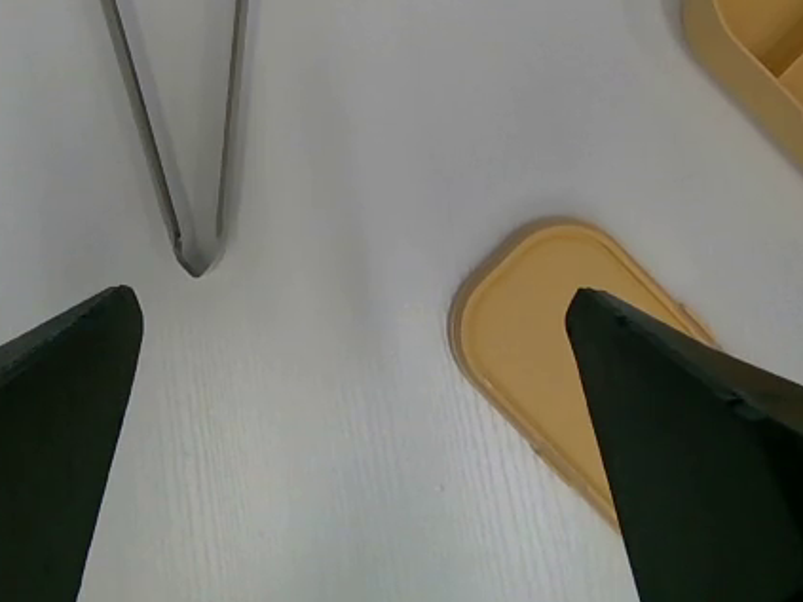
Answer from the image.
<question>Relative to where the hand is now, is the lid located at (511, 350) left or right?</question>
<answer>Right</answer>
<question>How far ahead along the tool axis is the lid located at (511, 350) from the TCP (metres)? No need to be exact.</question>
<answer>Approximately 0.10 metres</answer>
